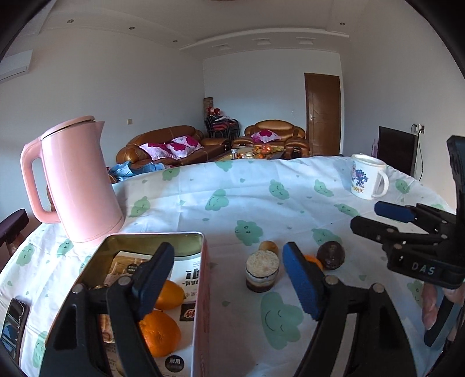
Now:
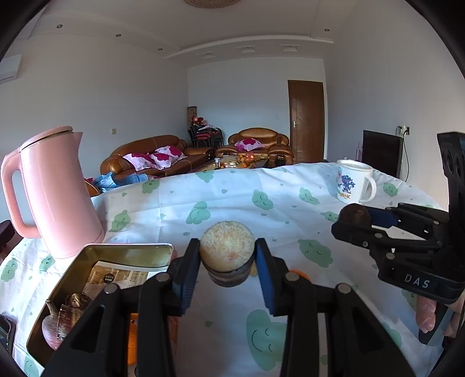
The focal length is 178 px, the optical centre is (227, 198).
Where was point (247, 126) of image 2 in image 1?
[263, 118]
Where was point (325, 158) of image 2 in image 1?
[340, 152]
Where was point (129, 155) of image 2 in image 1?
[146, 145]
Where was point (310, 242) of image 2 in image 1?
[323, 231]
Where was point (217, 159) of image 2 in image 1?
[234, 150]
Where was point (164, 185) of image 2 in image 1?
[184, 173]
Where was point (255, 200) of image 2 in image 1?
[271, 190]
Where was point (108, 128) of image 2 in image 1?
[124, 119]
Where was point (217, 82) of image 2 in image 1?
[233, 73]
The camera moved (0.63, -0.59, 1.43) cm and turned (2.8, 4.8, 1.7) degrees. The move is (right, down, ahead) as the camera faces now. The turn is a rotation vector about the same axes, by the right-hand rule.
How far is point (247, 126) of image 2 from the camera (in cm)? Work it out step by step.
In image 1: (263, 118)
Lens distortion: too large to triangulate
Depth ~ 410.7 cm
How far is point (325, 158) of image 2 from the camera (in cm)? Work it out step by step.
In image 1: (340, 152)
Lens distortion: too large to triangulate
Depth ~ 391.0 cm
